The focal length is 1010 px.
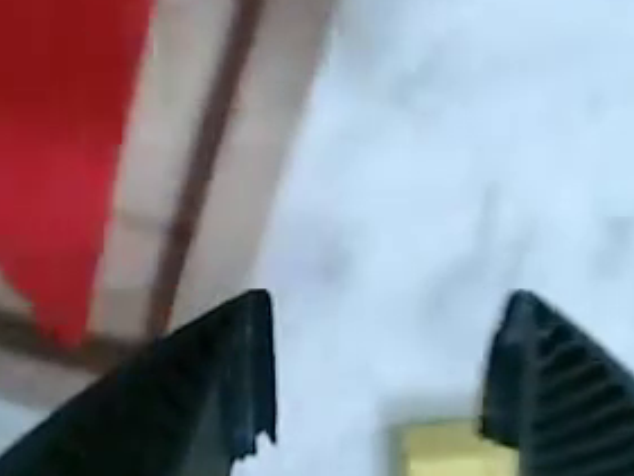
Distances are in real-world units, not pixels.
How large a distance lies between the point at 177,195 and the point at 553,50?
0.060 meters

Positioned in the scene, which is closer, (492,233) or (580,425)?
(580,425)

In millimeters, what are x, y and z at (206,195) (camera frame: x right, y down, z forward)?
(-17, -6, 152)

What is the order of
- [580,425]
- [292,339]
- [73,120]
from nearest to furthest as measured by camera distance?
1. [580,425]
2. [73,120]
3. [292,339]

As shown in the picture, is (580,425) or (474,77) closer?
(580,425)

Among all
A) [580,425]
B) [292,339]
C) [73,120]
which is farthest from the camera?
[292,339]

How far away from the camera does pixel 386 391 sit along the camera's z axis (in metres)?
0.173

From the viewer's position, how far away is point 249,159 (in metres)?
0.149

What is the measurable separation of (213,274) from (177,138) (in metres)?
0.022

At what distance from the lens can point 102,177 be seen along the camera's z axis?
14.8cm

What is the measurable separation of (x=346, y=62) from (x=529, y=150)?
0.101 feet

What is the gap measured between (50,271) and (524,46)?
79mm

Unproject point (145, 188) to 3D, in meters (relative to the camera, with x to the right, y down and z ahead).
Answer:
(-0.026, -0.008, 0.156)

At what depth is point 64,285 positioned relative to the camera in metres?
0.158

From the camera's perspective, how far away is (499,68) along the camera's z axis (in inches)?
5.74

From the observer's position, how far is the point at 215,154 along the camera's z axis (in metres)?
0.153

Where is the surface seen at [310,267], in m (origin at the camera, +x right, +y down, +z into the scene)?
(-0.001, 0.005, 0.162)

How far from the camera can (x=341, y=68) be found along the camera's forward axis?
0.480 feet

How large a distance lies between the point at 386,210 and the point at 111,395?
0.061 metres

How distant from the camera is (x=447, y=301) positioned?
165 mm

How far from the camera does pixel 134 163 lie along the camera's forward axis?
0.507 ft
